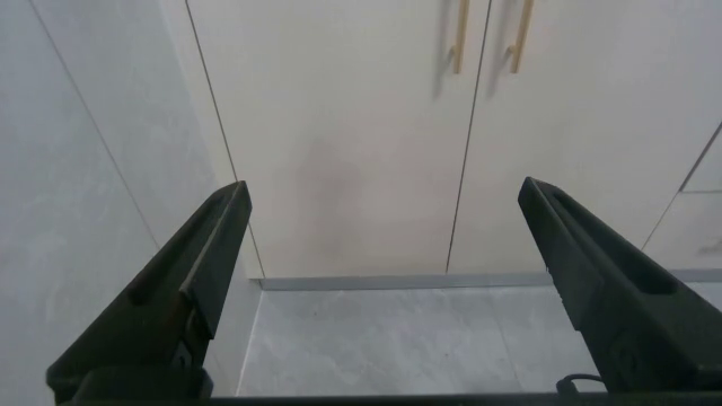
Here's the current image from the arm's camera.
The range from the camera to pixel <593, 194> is 0.691 m.
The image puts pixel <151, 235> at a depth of 0.482 m.
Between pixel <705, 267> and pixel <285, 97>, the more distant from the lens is pixel <705, 267>.
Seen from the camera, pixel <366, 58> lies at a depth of 0.533 m.
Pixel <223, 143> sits 0.620 m from the camera.
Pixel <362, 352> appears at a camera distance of 0.802 m.
